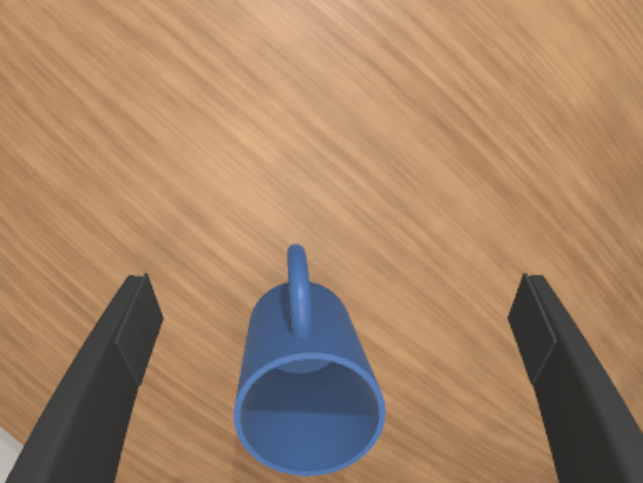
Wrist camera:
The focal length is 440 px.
Prompt: How far is the mug seen at (x=305, y=394) from where the picture was taken in millimeters?
Response: 276 millimeters

Prompt: How far does pixel (x=421, y=359) lie from the point of view of this shot in millimeters?
Response: 316 millimeters

Prompt: Does pixel (x=30, y=198) fall at a range of less than 400 millimeters from the camera? Answer yes or no.
Response: Yes

Prompt: is pixel (x=216, y=198) more distant from the lens than pixel (x=389, y=472)
Answer yes or no.
Response: No

Prompt: From the camera, how far is pixel (x=468, y=72) in millimeters?
Response: 278 millimeters

Prompt: Checking: how far is the mug seen at (x=305, y=394) from pixel (x=468, y=72) in millimeters?
Response: 243 millimeters

